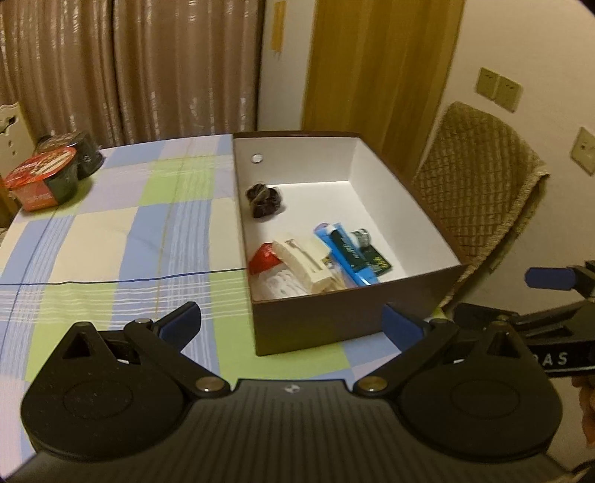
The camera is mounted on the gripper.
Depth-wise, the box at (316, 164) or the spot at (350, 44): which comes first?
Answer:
The box at (316, 164)
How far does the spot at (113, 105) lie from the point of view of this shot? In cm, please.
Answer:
118.3 centimeters
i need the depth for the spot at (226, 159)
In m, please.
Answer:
0.606 meters
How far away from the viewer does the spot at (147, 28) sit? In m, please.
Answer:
0.981 meters
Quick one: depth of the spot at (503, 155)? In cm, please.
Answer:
55.6 centimeters
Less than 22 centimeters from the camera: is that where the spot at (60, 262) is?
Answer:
No
